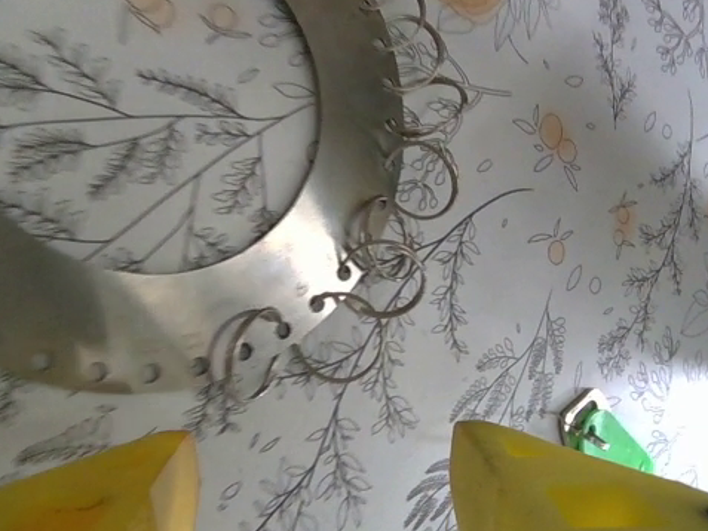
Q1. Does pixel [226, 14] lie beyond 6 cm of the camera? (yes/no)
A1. Yes

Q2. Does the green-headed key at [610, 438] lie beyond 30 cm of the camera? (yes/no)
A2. No

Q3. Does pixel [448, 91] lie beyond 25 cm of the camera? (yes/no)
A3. No

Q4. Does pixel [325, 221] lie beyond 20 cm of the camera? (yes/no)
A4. No

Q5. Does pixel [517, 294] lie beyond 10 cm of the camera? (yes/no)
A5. Yes

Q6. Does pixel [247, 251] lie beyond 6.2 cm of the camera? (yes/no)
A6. Yes

